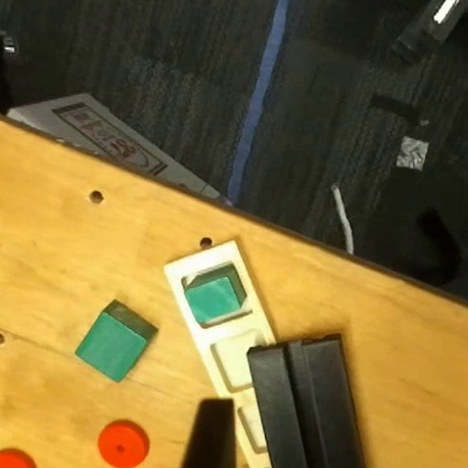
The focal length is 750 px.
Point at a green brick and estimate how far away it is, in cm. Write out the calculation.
Location: (114, 342)
Endpoints: (97, 368), (135, 313)
Size in the image = sqrt((135 - 97)^2 + (368 - 313)^2) = 67 px
Physical size: about 4.7 cm
Distance from the camera = focal length * physical size / size in the image = 750 * 4.7 / 67 = 52.6 cm
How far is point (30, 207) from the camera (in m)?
0.524
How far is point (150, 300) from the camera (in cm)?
53.6
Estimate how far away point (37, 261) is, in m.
0.536
